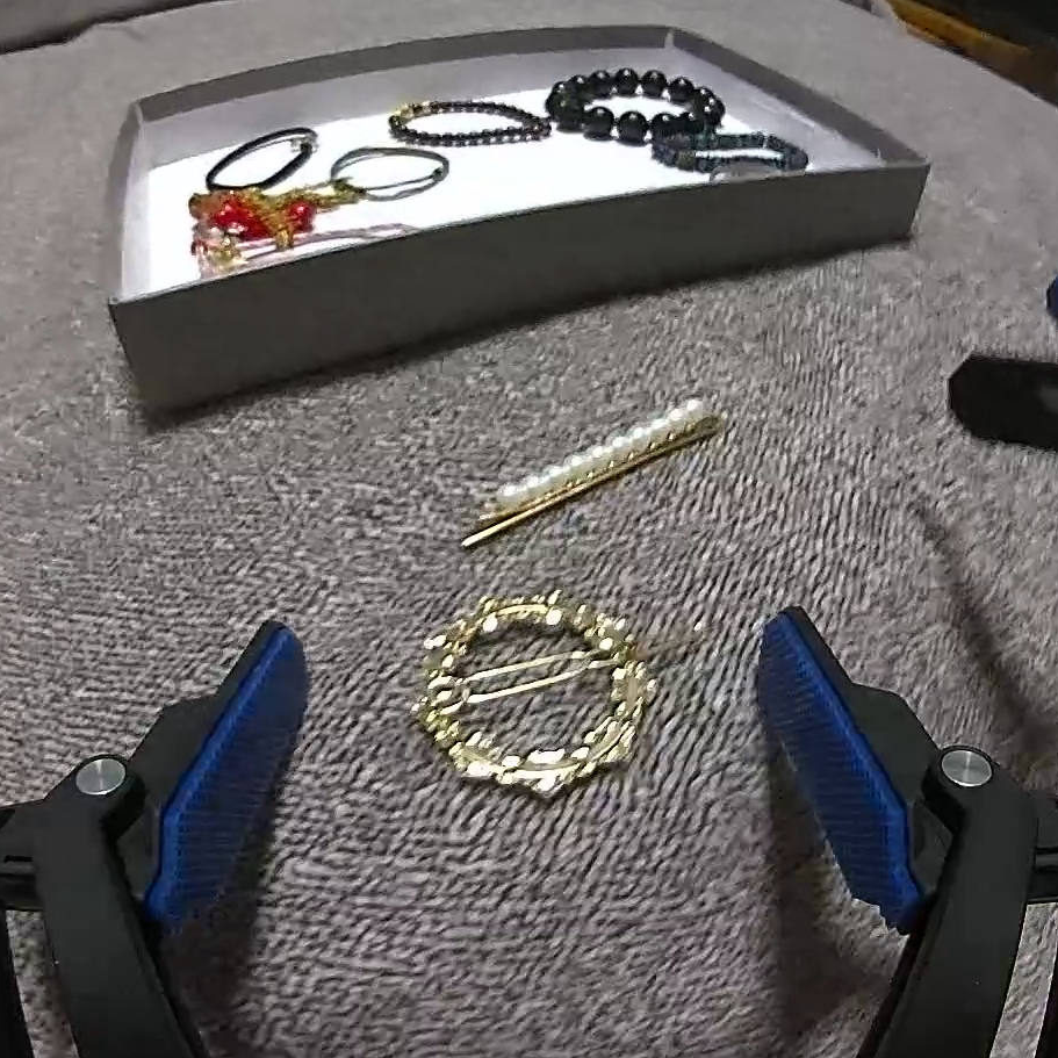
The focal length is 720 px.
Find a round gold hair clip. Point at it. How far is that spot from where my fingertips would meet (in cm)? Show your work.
Where the fingertips would meet: at (533, 628), depth ≈ 13.1 cm
Round gold hair clip: at (603, 647), depth ≈ 12.7 cm
Ahead = object depth - fingertip depth = 12.7 - 13.1 = -0.4 cm
Right of the fingertips ≈ 1.3 cm
Down from the fingertips ≈ 0.3 cm
Distance = sqrt(ahead^2 + right^2 + down^2) = sqrt((-0.4)^2 + 1.3^2 + 0.3^2) = 1.4 cm
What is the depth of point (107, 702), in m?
0.11
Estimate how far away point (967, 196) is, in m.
0.29
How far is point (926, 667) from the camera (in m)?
0.13
